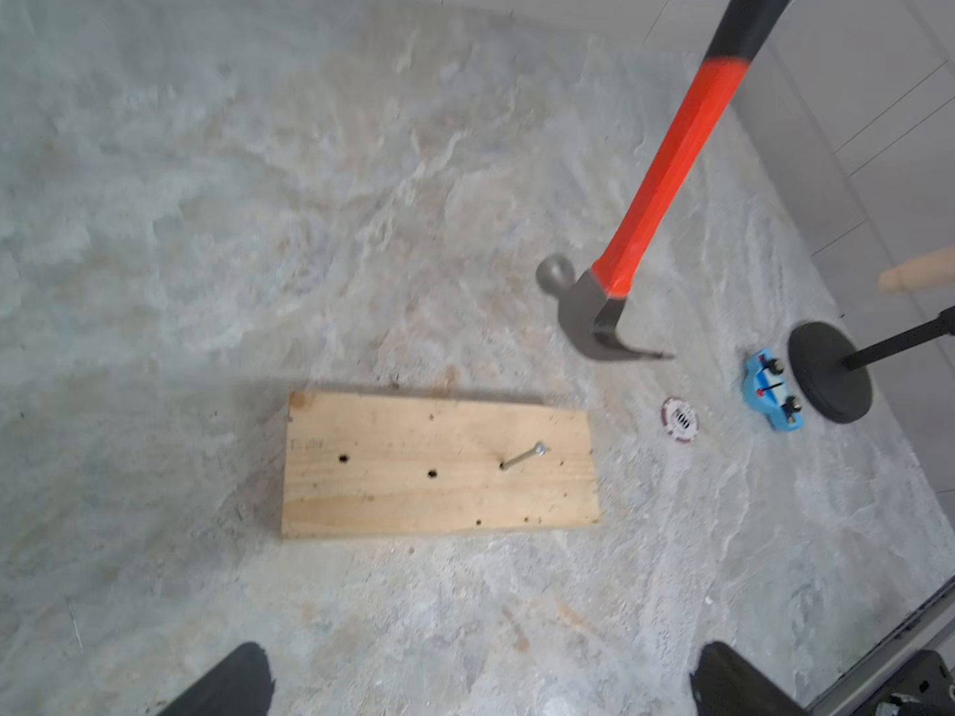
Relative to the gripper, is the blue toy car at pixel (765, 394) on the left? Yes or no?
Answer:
no
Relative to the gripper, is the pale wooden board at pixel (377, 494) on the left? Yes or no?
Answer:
yes
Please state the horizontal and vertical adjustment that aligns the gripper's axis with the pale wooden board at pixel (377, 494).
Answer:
left 2.3 inches, down 2.6 inches
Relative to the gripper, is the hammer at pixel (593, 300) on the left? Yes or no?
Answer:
no
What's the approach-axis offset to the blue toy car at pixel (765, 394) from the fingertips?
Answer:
12.8 inches
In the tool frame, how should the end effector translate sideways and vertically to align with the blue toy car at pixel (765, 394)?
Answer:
right 10.7 inches, down 3.9 inches
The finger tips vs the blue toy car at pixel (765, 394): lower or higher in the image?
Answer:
lower
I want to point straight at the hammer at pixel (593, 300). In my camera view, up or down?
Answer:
up
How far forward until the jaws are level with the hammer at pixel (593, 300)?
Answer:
6.5 inches
